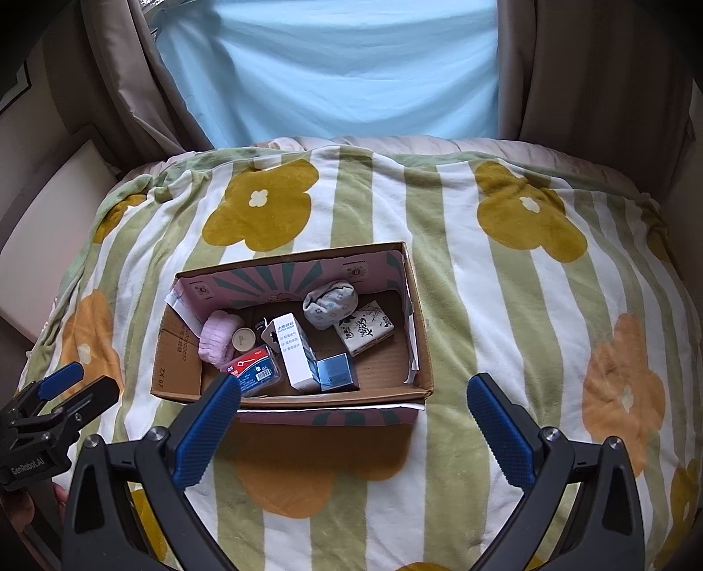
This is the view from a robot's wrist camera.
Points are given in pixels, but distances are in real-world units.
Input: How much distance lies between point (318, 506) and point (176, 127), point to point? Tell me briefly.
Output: The distance of point (318, 506) from point (176, 127) is about 115.0cm.
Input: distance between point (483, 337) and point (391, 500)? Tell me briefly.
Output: The straight-line distance between point (483, 337) and point (391, 500) is 23.6cm.
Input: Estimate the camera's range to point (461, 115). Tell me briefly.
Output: From the lens, point (461, 115) is about 70.1cm away.
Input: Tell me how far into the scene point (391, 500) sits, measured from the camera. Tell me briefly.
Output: Measured from the camera, point (391, 500) is 24.2cm away.
